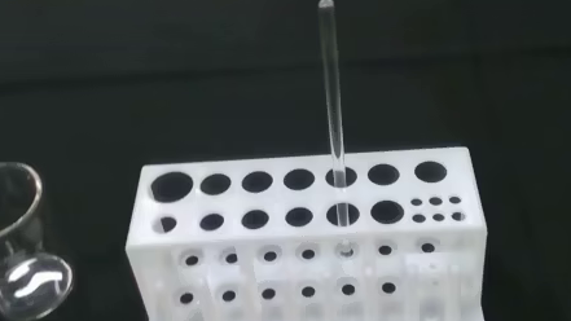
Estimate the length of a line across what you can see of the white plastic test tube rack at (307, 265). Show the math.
Physical span ≈ 22.8 cm
Opposite edges: (129, 259), (486, 241)
Span in pixels = √((486 - 129)² + (259 - 241)²) = 357 px
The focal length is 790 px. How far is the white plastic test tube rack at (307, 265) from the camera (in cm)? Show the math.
Distance = focal length × physical span / span in pixels = 790 × 22.8 / 357 = 50.5 cm
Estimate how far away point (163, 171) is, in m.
0.550
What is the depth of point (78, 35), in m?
0.831
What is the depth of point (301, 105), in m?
0.721
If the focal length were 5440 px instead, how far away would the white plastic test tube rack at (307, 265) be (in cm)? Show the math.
Distance = focal length × physical span / span in pixels = 5440 × 22.8 / 357 = 347.4 cm
